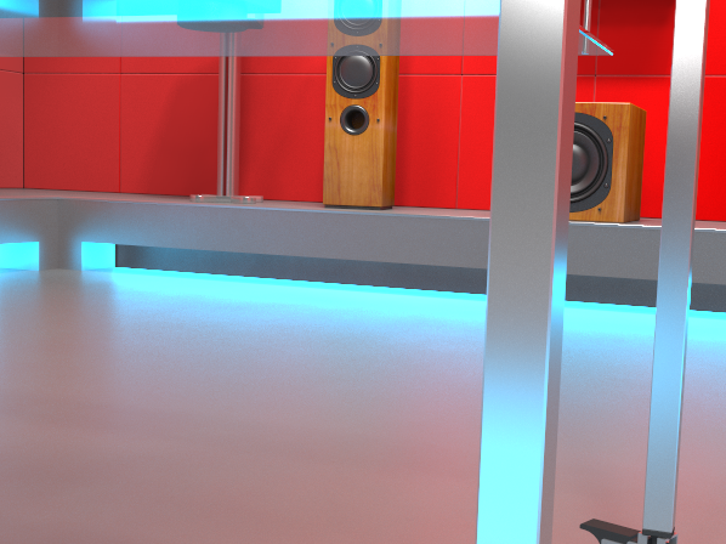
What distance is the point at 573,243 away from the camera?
123 inches

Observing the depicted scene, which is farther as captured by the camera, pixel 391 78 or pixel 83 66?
pixel 83 66

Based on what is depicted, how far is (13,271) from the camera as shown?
3.68m

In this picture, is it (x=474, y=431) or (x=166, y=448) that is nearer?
(x=166, y=448)

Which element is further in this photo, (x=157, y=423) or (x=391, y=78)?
(x=391, y=78)

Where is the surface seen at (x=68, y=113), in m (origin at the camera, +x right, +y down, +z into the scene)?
(-1.26, -0.68, 4.71)

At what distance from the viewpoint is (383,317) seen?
2.80 metres

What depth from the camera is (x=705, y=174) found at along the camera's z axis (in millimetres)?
3712

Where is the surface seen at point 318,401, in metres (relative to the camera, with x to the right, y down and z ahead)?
(-0.07, 0.21, 1.74)

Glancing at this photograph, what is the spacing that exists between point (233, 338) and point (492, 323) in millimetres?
2009

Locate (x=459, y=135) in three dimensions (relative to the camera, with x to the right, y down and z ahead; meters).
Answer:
(0.36, -0.51, 4.05)

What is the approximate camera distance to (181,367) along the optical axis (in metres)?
2.01

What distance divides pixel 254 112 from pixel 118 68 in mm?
669

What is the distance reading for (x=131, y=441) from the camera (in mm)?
1456

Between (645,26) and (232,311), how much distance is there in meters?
1.89

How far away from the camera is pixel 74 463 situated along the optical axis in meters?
1.34

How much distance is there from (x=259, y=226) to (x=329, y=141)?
0.39 metres

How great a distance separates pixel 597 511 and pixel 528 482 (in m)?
0.85

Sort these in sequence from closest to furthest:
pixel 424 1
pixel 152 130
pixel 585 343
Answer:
pixel 424 1 < pixel 585 343 < pixel 152 130

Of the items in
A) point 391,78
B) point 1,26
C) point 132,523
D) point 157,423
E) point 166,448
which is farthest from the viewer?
point 391,78

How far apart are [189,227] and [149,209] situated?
16 cm

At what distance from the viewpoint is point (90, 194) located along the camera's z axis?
4.23 meters

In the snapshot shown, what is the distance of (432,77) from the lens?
13.3 ft
